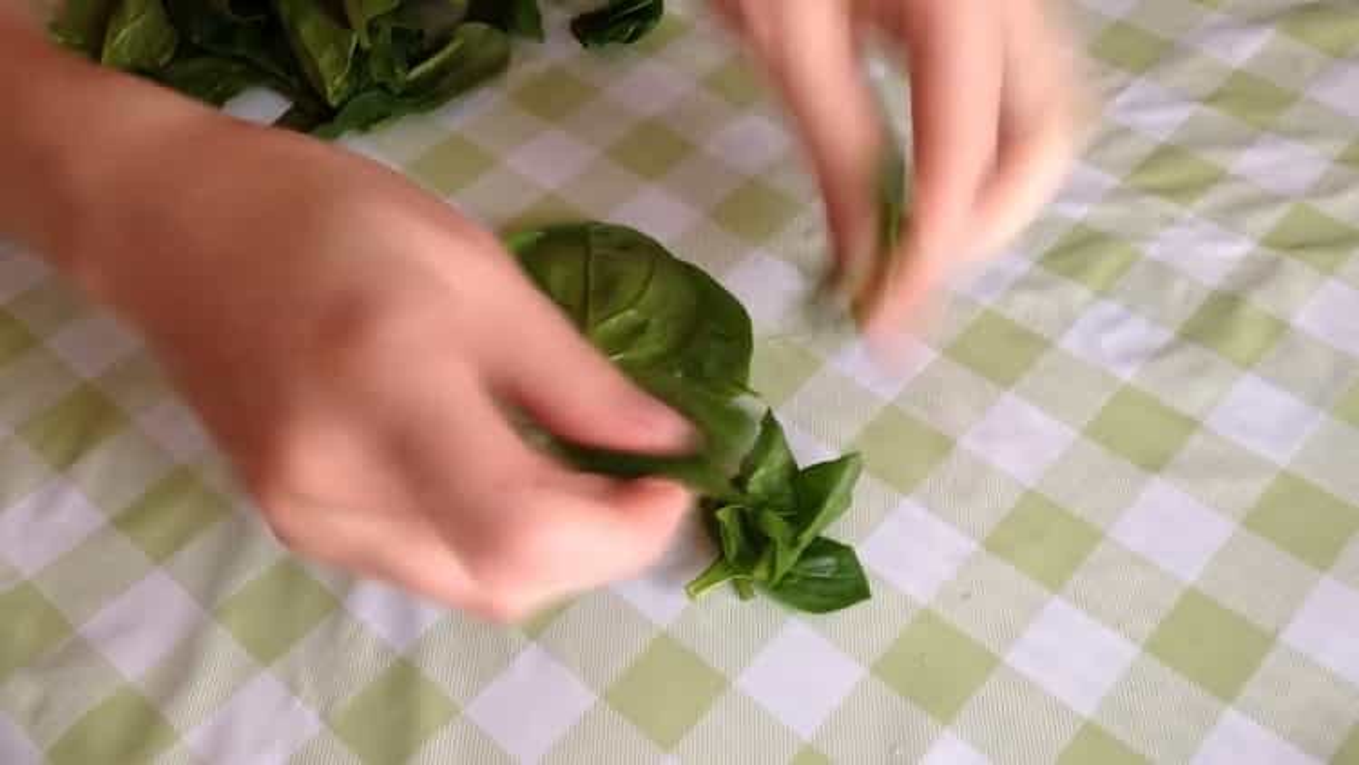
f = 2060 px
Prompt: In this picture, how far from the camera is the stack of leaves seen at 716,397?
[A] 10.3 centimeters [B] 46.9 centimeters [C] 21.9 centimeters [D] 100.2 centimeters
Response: [B]

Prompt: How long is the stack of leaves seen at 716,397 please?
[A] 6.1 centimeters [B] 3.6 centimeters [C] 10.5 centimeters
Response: [C]

